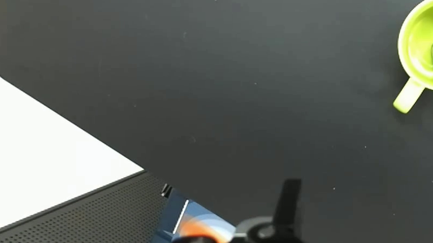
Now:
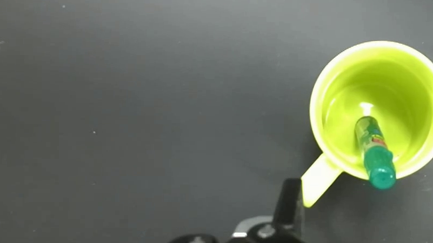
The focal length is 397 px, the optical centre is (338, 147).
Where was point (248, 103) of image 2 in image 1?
[352, 44]
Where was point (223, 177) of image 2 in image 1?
[343, 98]
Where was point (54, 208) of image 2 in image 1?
[243, 133]
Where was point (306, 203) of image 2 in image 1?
[404, 110]
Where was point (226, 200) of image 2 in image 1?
[348, 114]
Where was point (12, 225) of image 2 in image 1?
[222, 147]
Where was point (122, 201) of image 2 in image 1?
[282, 123]
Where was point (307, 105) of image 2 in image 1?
[394, 38]
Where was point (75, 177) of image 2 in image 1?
[251, 112]
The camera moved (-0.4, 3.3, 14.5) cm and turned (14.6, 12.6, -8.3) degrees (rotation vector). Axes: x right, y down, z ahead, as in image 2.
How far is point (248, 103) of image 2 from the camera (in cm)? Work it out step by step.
Match in image 1: (352, 44)
Lens distortion: small
Without the rotation = (352, 44) rotated by (-14.6, -12.6, 8.3) degrees = (272, 143)
Disparity in y = 143 - 103 = 40 px
Pixels from centre = 143 - 147 = -4 px
Depth = (focal length * move down - pixels from centre * move ahead) / disparity = (397 * 3.3 - (-4) * 14.5) / 40 = (1310.1 - (-58)) / 40 = 1368.1 / 40 = 34.2 cm
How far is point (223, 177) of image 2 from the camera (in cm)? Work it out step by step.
Match in image 1: (343, 98)
Lens distortion: small
Without the rotation = (343, 98) rotated by (-14.6, -12.6, 8.3) degrees = (254, 195)
Disparity in x = 254 - 223 = 31 px
Pixels from centre = 254 - 338 = -84 px
Depth = (focal length * move right - pixels from centre * move ahead) / disparity = (397 * (-0.4) - (-84) * 14.5) / 31 = (-158.8 - (-1218)) / 31 = 1059.2 / 31 = 34.2 cm
